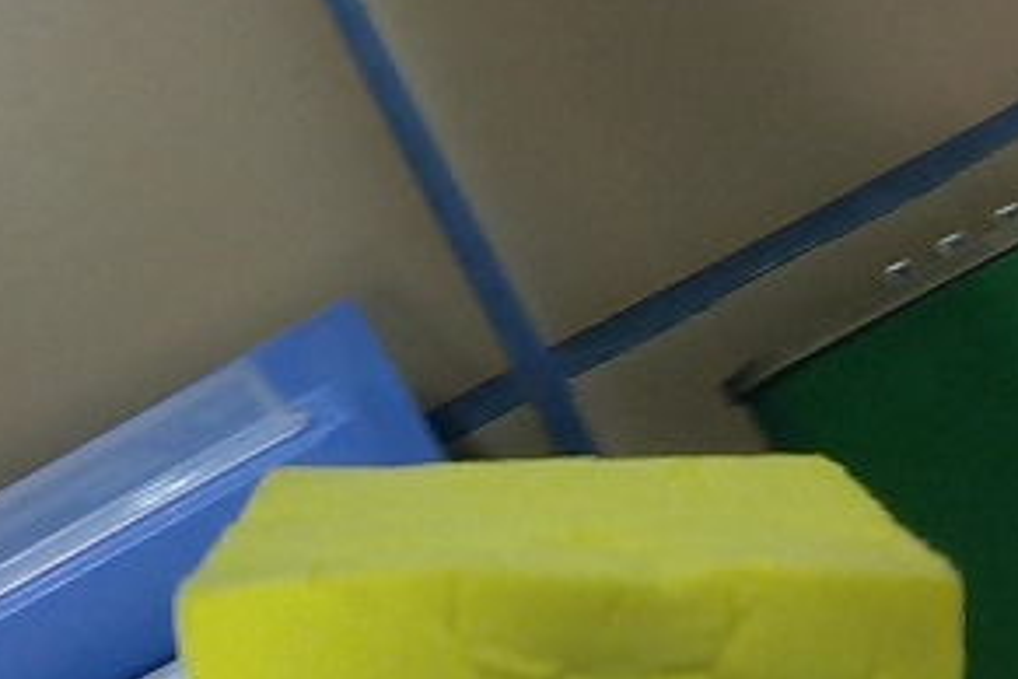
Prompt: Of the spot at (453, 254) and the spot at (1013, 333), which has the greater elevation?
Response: the spot at (1013, 333)

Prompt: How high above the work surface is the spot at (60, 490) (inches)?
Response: 2.1 inches

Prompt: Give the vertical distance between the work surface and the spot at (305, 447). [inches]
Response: 2.8 inches

